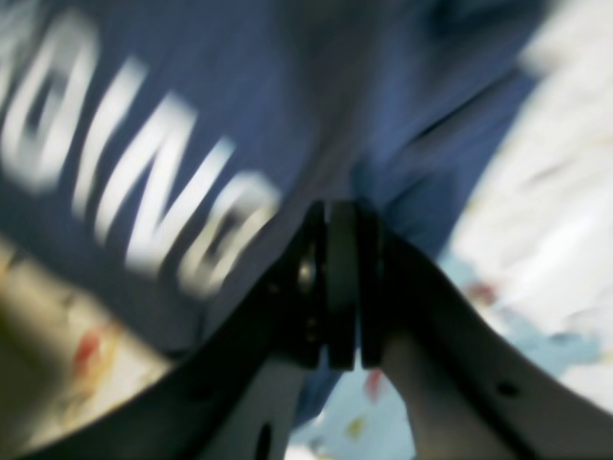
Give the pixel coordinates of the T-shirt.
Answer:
(104, 153)

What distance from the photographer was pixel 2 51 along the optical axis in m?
0.233

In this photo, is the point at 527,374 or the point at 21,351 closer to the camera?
the point at 527,374

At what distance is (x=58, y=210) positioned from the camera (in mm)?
233

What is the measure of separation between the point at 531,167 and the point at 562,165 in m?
0.016

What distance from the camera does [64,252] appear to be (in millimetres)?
232

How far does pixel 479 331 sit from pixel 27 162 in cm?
25.4

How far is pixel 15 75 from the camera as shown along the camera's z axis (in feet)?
0.765

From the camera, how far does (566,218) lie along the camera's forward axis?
0.176 metres

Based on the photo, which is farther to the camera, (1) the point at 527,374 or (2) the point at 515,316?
(2) the point at 515,316

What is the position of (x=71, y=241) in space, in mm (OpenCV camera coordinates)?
(-127, 6, 231)

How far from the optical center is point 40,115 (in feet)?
0.764

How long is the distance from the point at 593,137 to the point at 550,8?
0.232 feet

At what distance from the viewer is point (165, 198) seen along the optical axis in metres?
0.211

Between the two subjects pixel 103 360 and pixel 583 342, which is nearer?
pixel 583 342

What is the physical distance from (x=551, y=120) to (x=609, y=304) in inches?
3.62

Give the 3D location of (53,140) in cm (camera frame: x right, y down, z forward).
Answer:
(-13.7, -4.9, 23.3)

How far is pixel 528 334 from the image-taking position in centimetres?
17.2
